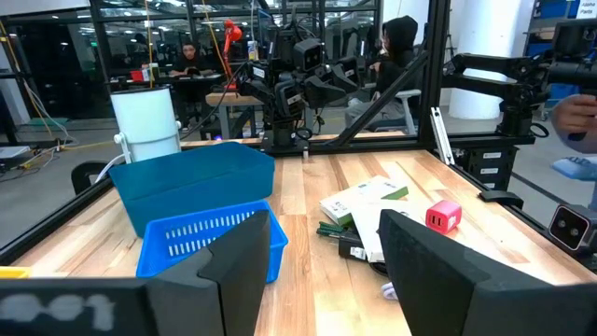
From the camera, how far is the surface at (349, 182), in inches?
It's 24.0 inches away.

Can you see whether the surface at (34, 57) or the surface at (215, 160) is farther from the camera?
The surface at (34, 57) is further away.

If I drew a straight line from the surface at (349, 182) to the surface at (374, 105), how long would it be, in inches?
roughly 9.1 inches

What's the depth of the surface at (48, 121) in this frame, in inches?
I'd say 168.7 inches.

Quick one: depth of the surface at (374, 105), in inches?
About 28.7 inches.

Is the camera closer to the surface at (132, 228) than to the surface at (70, 259)? Write 1 for yes and 0 for no.
0

Q: distance between the surface at (215, 160) and the surface at (34, 57), in inches?
About 198.8 inches.

